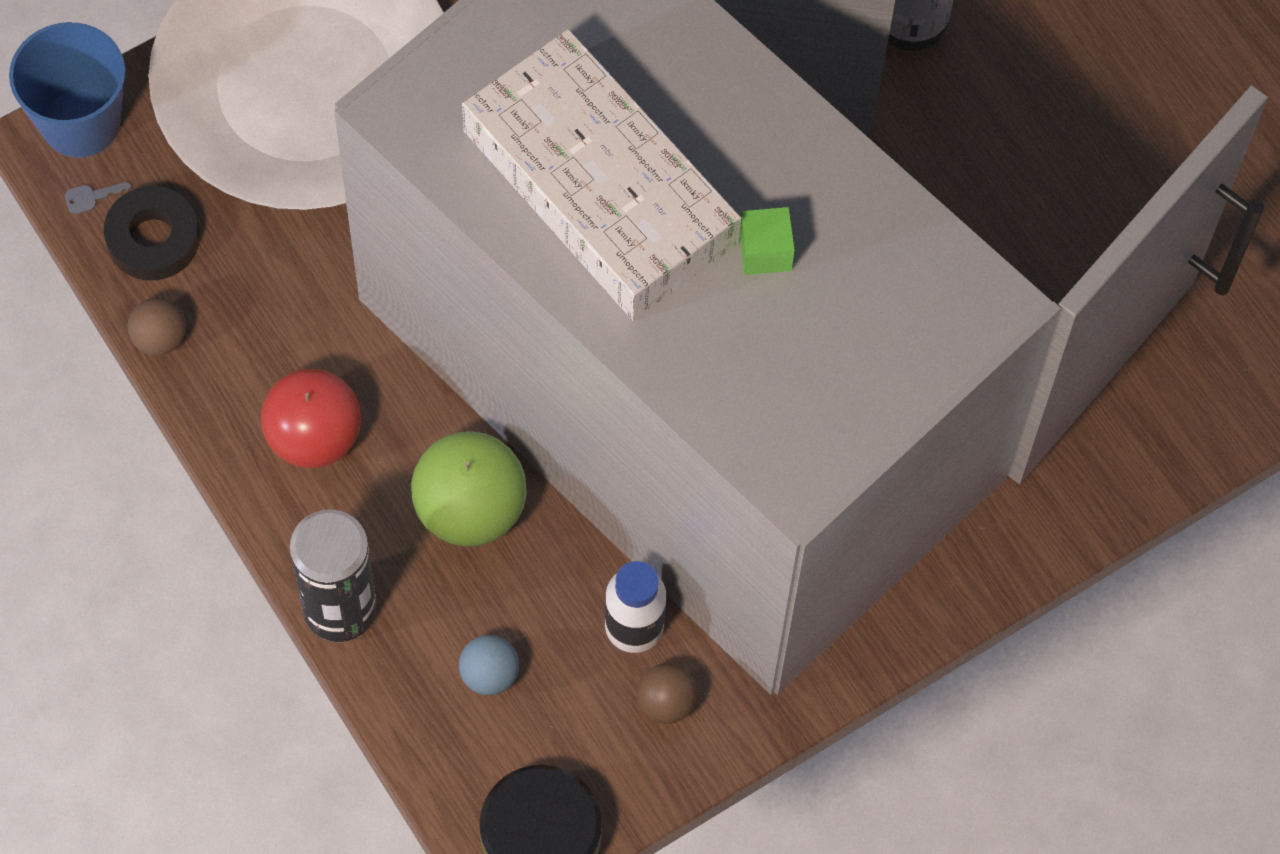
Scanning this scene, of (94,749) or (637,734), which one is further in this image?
(94,749)

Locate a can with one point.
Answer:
(334, 575)

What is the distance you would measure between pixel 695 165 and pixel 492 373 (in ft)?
0.813

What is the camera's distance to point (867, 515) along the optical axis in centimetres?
222.8

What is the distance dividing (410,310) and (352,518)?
19.5 centimetres

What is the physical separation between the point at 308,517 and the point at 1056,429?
1.806ft

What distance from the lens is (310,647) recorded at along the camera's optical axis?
2.437 m

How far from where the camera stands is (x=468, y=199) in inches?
88.38

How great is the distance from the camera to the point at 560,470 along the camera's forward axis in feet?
8.028

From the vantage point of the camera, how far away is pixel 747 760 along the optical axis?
2.411 metres

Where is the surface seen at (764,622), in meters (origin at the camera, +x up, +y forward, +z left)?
(-0.134, 2.320, -0.085)

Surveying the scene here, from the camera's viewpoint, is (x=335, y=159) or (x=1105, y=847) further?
(x=1105, y=847)

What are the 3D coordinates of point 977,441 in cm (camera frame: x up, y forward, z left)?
(-1.0, 232.5, -23.1)

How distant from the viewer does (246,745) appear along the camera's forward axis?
125.69 inches

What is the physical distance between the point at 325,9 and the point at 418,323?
312 mm

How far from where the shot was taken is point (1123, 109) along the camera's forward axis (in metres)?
2.620

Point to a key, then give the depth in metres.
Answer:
[90, 197], 2.570 metres

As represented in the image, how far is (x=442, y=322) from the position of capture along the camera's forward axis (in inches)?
95.17
